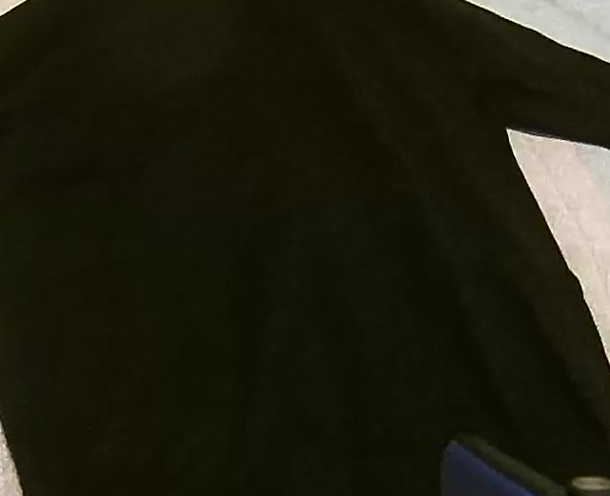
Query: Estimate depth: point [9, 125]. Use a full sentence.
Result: The camera sees point [9, 125] at a depth of 19.2 inches.
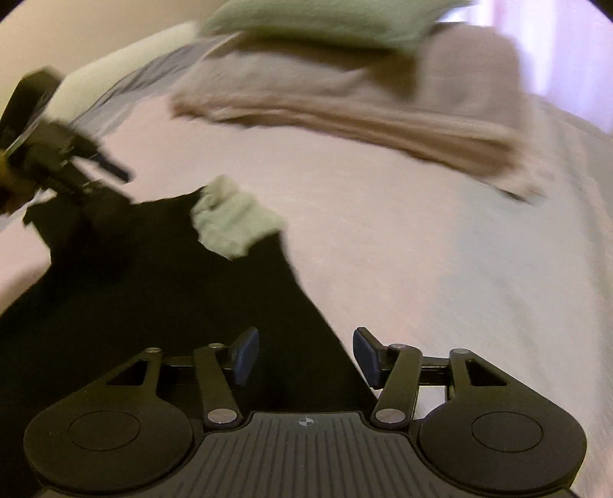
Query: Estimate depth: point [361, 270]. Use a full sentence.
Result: The camera sees point [361, 270] at a depth of 10.6 inches.
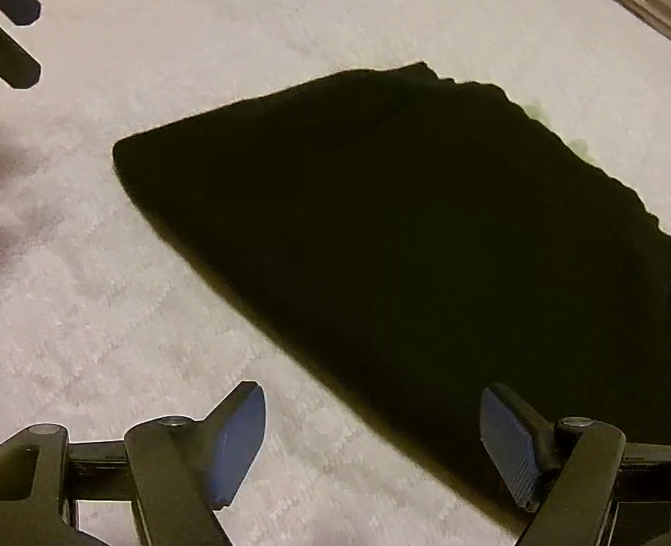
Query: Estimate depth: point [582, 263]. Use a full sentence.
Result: The camera sees point [582, 263] at a depth of 14.2 inches.
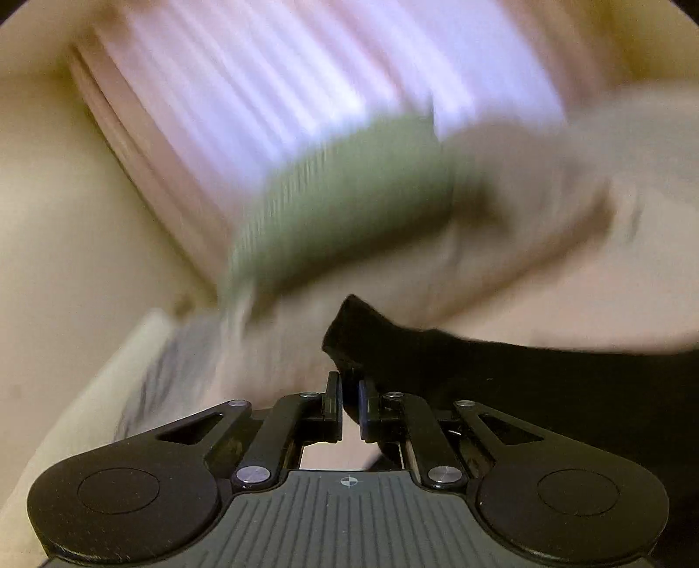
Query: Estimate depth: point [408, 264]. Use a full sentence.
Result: The camera sees point [408, 264] at a depth of 16.3 inches.
